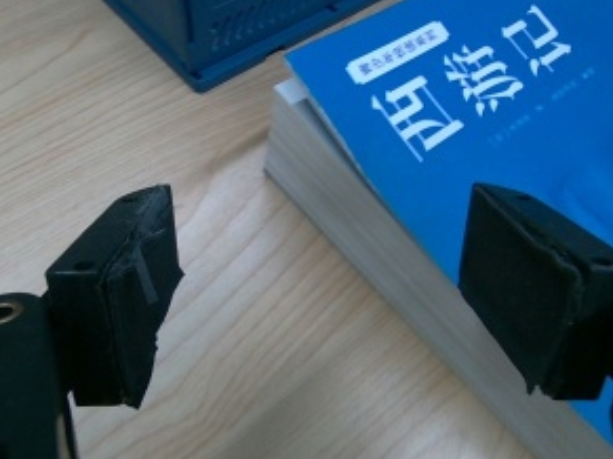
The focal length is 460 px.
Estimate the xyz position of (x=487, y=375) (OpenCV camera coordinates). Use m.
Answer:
(0.055, 0.044, 0.140)

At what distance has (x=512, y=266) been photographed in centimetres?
8.7

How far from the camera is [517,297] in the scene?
0.086 m

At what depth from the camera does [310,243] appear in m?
0.172

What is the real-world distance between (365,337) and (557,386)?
0.272 ft

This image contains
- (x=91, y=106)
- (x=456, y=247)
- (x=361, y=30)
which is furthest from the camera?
(x=91, y=106)

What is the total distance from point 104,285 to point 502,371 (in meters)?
0.114

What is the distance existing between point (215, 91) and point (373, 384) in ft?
0.452

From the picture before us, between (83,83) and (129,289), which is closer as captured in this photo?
(129,289)

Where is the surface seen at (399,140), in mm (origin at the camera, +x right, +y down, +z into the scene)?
(29, -28, 143)

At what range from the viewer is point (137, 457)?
0.432 ft

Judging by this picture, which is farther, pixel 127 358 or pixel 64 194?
pixel 64 194

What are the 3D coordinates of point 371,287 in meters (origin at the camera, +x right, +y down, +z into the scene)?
(0.023, 0.021, 0.166)

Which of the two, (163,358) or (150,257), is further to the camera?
(163,358)

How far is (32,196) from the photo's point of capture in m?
0.167

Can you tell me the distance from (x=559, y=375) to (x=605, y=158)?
0.370 ft

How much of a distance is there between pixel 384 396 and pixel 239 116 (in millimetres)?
125

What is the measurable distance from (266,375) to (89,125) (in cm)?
12.4

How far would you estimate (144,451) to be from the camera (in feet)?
0.435

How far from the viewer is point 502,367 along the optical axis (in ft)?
0.424

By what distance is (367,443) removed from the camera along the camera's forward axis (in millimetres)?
141

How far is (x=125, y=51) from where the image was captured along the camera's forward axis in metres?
0.207

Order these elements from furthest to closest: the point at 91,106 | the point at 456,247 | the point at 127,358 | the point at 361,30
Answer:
the point at 91,106 > the point at 361,30 > the point at 456,247 > the point at 127,358
